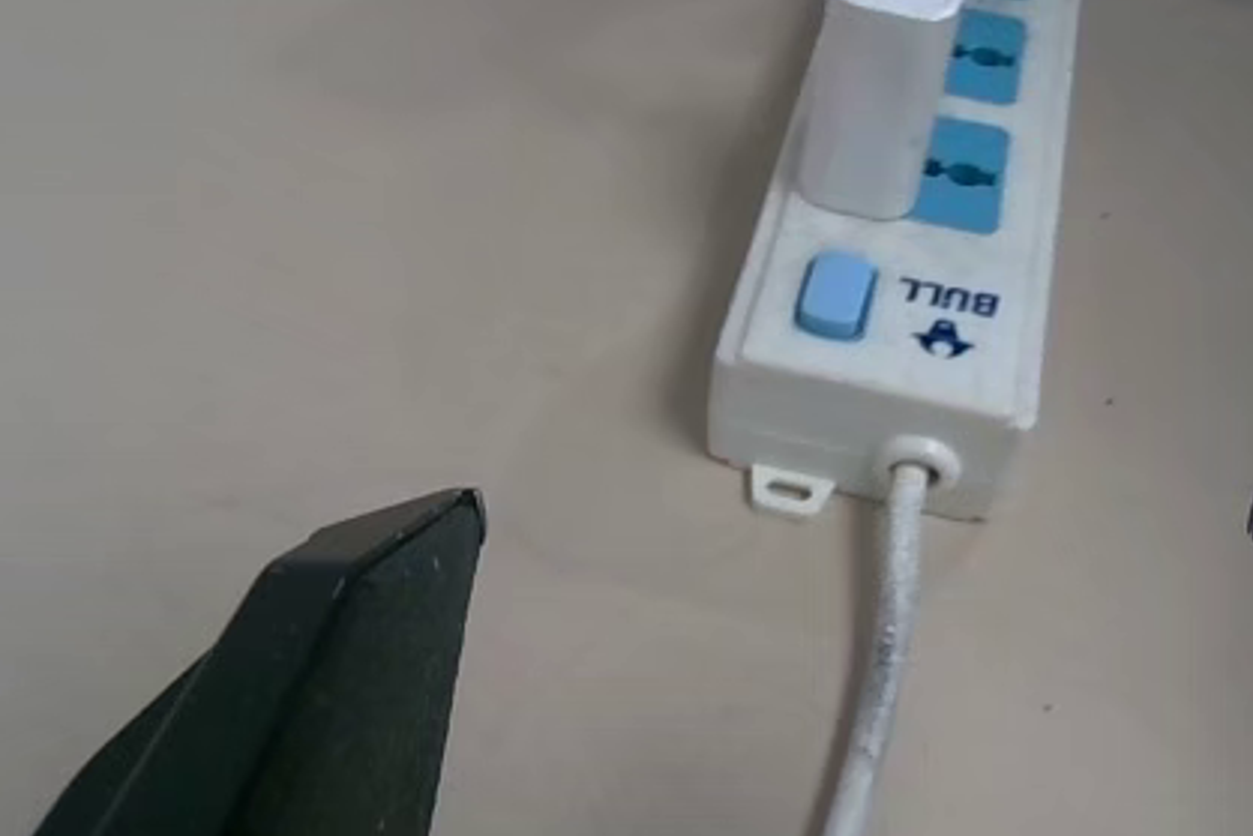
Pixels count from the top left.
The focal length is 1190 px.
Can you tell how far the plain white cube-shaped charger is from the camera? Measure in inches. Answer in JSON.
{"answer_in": 7.7}
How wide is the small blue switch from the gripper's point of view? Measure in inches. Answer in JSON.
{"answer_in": 0.5}
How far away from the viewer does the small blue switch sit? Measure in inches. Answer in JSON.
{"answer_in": 8.2}
